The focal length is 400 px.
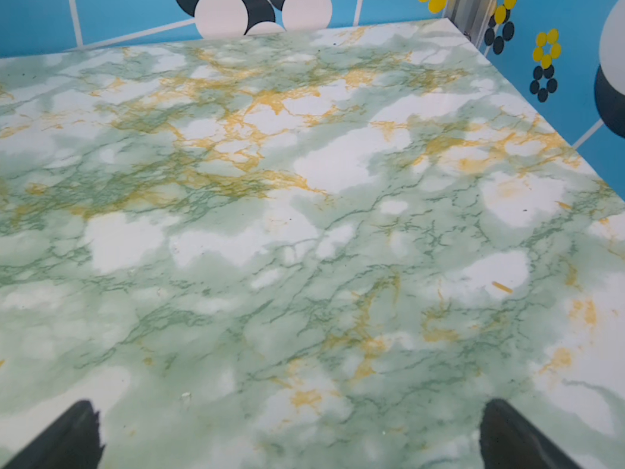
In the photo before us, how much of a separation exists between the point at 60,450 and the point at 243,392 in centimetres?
10.5

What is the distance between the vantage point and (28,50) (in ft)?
1.21

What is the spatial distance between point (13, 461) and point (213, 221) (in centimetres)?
17.0

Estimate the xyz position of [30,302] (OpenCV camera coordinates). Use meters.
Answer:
(-0.145, 0.032, 0.201)

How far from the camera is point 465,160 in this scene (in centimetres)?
27.7

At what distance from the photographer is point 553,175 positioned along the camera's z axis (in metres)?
0.27

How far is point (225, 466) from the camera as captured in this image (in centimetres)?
16.6

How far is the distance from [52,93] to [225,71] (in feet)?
0.47

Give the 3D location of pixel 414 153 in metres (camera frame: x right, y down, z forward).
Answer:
(0.071, -0.055, 0.280)

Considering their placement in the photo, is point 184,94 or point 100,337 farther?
point 184,94

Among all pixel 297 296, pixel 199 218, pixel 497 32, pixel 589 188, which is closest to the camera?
pixel 297 296

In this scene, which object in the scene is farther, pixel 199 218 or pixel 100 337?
pixel 199 218

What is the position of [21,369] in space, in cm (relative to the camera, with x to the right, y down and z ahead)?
(-13.3, 5.7, 18.1)

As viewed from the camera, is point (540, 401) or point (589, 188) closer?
point (540, 401)

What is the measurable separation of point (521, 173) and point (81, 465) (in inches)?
10.89

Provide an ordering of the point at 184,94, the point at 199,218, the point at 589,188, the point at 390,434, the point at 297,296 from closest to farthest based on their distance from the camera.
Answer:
1. the point at 390,434
2. the point at 297,296
3. the point at 199,218
4. the point at 589,188
5. the point at 184,94

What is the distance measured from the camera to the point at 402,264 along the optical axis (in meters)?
0.23

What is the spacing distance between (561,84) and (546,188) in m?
0.15

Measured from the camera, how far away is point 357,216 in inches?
9.60

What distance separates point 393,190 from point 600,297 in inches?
4.65

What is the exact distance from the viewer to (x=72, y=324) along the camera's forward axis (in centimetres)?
19.5

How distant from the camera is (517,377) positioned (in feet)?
0.63

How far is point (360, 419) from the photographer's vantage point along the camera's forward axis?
7.05 inches
